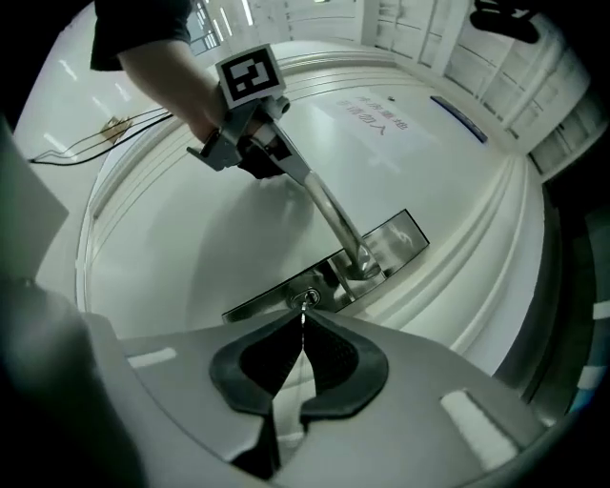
* **camera range to the spot at pixel <349, 196>:** 226 millimeters
* **depth of the keyhole at <307, 298>:** 180 millimeters
* **point-to-point distance the spot at pixel <403, 247>–the spot at pixel <302, 267>:** 154 millimeters
